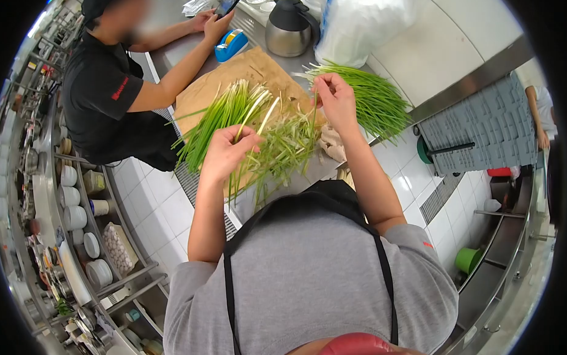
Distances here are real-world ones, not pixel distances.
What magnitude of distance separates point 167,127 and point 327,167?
85.7 centimetres

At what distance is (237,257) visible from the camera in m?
0.215

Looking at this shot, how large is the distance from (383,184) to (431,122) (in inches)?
53.77

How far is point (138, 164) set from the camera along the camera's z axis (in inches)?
53.49

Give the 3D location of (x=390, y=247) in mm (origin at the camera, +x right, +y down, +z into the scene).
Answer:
(137, 88, 199)

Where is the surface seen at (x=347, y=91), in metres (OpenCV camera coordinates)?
(0.105, -0.140, 0.274)

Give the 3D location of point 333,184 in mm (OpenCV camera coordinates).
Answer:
(131, 17, 484)

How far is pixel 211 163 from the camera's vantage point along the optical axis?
10.37 inches

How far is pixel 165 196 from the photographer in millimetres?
1325

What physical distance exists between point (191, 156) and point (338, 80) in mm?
383

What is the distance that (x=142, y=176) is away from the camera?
1.346 m

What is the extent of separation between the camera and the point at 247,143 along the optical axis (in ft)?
0.869

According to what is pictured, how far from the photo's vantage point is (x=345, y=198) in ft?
1.554

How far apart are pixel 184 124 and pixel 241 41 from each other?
304 millimetres

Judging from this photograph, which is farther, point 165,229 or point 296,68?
point 165,229

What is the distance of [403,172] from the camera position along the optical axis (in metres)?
1.453

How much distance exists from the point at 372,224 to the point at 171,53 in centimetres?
82.3

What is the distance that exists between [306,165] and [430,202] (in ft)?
5.526

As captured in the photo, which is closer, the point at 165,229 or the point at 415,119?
the point at 415,119

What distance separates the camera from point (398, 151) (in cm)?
139.1
